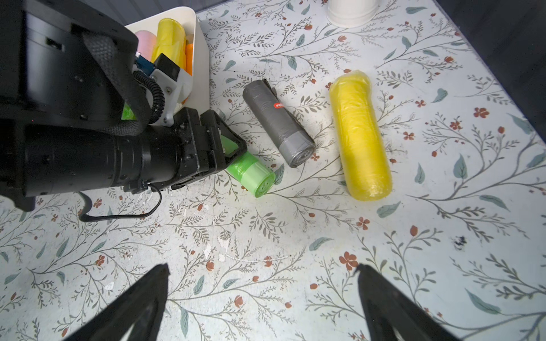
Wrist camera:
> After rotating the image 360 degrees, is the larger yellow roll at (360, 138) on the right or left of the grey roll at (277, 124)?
Right.
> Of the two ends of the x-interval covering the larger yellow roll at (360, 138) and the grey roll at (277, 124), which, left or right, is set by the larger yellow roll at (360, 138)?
Right.
